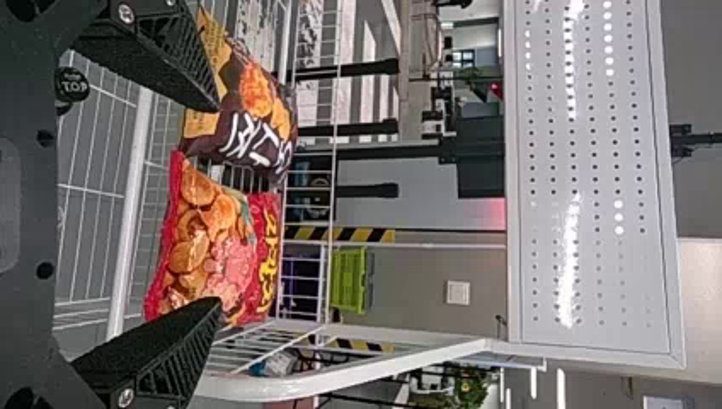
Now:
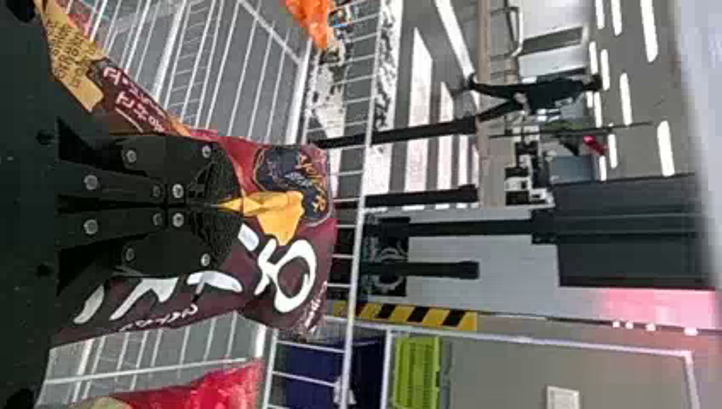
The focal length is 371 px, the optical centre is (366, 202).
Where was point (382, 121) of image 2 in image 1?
[309, 58]
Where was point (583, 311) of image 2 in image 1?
[476, 223]
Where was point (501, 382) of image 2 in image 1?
[413, 282]
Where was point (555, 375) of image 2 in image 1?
[453, 271]
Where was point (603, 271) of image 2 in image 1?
[488, 184]
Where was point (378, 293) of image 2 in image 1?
[311, 218]
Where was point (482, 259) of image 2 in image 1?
[401, 181]
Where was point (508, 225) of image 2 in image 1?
[420, 150]
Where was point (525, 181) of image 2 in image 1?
[439, 125]
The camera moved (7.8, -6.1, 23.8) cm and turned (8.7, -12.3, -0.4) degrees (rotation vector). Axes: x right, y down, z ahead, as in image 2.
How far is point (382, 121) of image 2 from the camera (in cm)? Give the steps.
Same point in image 1: (309, 58)
Lens distortion: small
Without the rotation = (309, 58) rotated by (-8.7, 12.3, 0.4) degrees = (391, 121)
Disparity in x = 391 - 382 = 9 px, too small to triangulate
Depth: about 279.4 cm
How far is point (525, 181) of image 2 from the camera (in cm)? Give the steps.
Same point in image 1: (439, 125)
Lens distortion: small
Without the rotation = (439, 125) rotated by (-8.7, 12.3, 0.4) degrees = (525, 180)
Disparity in y = 180 - 181 = -1 px, too small to triangulate
Depth: about 845.0 cm
